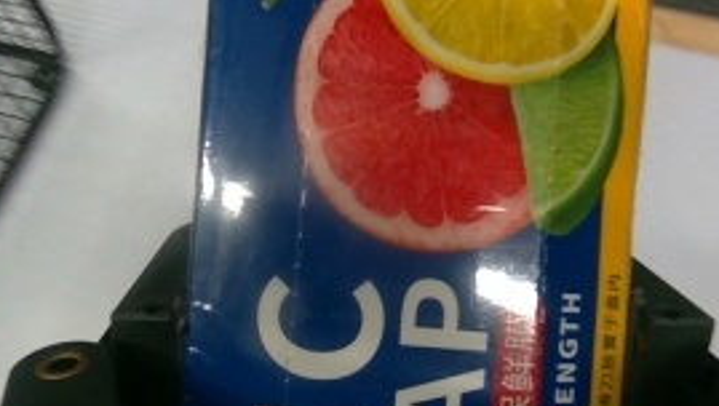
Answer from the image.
From where the camera stands, is the spot at pixel x=412, y=89 or the spot at pixel x=110, y=105 closer?
When the spot at pixel x=412, y=89 and the spot at pixel x=110, y=105 are compared by distance to the camera, the closer is the spot at pixel x=412, y=89.
i need the depth for the plastic wrap box seen at x=410, y=244
The range from the camera to the plastic wrap box seen at x=410, y=244 is 2.3 in.
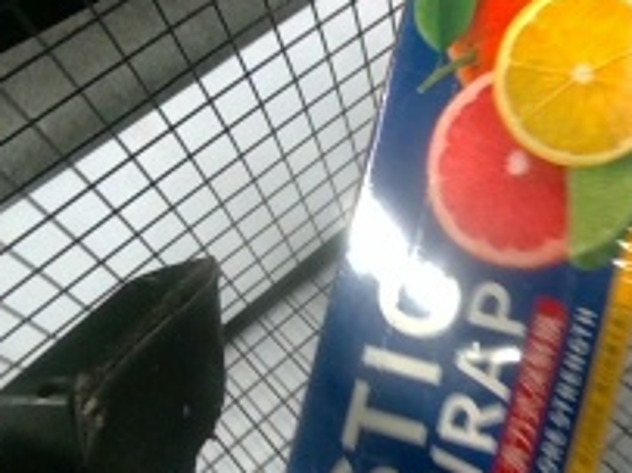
From where the camera stands, is the spot at pixel x=350, y=107 or the box seen at x=509, y=281 closer?
When the spot at pixel x=350, y=107 and the box seen at x=509, y=281 are compared by distance to the camera, the closer is the box seen at x=509, y=281.
i need the depth for the spot at pixel x=465, y=26
The range from the camera to the spot at pixel x=465, y=26 is 4.6 in.
